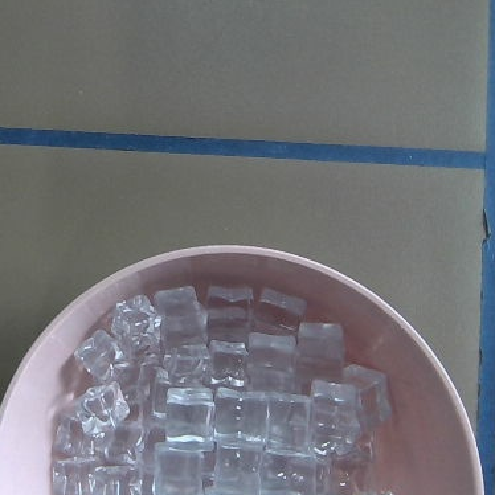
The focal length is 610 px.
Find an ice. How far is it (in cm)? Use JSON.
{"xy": [189, 425], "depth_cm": 29.6}
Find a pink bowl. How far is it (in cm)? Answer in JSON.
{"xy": [428, 461], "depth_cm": 27.5}
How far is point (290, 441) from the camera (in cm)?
28.8
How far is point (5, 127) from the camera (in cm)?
37.3
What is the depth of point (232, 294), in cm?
30.8
